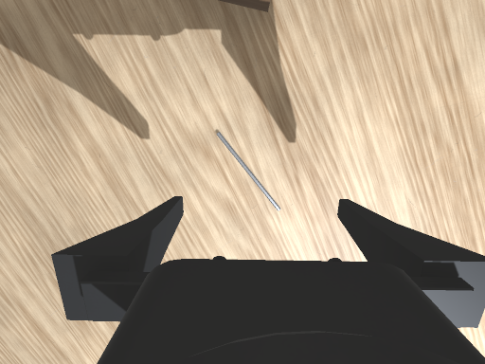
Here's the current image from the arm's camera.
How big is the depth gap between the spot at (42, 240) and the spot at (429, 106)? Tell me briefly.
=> That's about 3.5 cm.
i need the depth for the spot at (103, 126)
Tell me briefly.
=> Close to 19.2 cm.
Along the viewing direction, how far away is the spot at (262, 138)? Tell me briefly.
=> 19.1 cm or so.
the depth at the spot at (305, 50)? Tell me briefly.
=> Somewhere near 17.5 cm.
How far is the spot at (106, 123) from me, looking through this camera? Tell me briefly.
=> I'd estimate 19.1 cm.
